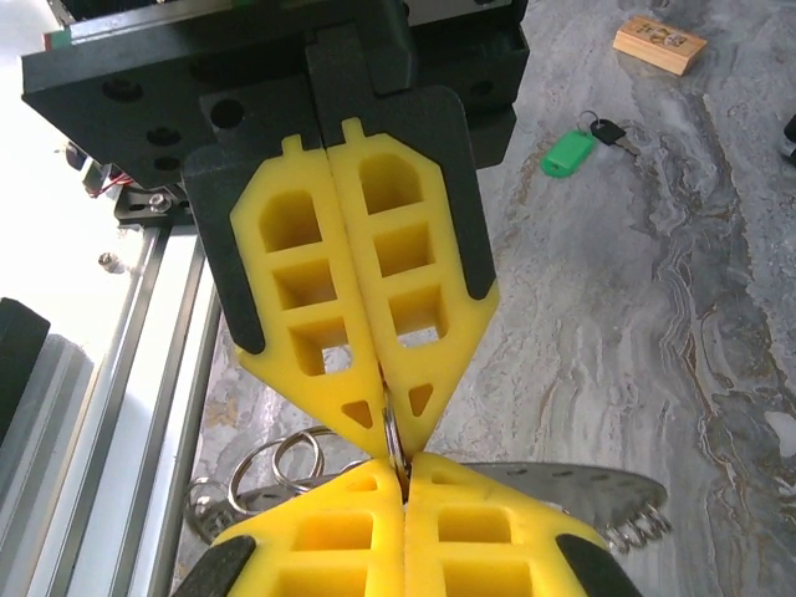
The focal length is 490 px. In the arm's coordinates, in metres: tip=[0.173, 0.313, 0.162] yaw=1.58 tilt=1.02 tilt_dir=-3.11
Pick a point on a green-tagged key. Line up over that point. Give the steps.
Green-tagged key: pixel (573, 148)
Where the gripper would land: (420, 557)
Gap right in the image ≈ 0.115 m
Gap up in the image ≈ 0.245 m
Image right, in the arm's axes = (cos(yaw), sin(yaw)) = (cos(1.58), sin(1.58)) = (-0.009, 1.000)
Image up, in the arm's axes = (-sin(yaw), cos(yaw)) = (-1.000, -0.009)
Move = gap right × image right + gap up × image up = 0.115 × (-0.009, 1.000) + 0.245 × (-1.000, -0.009) = (-0.246, 0.113) m
Target = tip + move = (0.173, 0.313) + (-0.246, 0.113) = (-0.073, 0.426) m
Distance to move = √((-0.246)² + 0.113²) = 0.271 m
Lined up before the move (within 0.02 m)? 0.271 ≥ 0.02, so no
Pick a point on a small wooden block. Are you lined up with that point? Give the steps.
Small wooden block: pixel (669, 49)
Where the gripper would land: (420, 557)
Gap right in the image ≈ 0.201 m
Gap up in the image ≈ 0.330 m
Image right, in the arm's axes = (cos(yaw), sin(yaw)) = (cos(1.58), sin(1.58)) = (-0.009, 1.000)
Image up, in the arm's axes = (-sin(yaw), cos(yaw)) = (-1.000, -0.009)
Move = gap right × image right + gap up × image up = 0.201 × (-0.009, 1.000) + 0.330 × (-1.000, -0.009) = (-0.332, 0.198) m
Target = tip + move = (0.173, 0.313) + (-0.332, 0.198) = (-0.159, 0.511) m
Distance to move = √((-0.332)² + 0.198²) = 0.387 m
Lined up (within 0.02 m)? 0.387 ≥ 0.02, so no
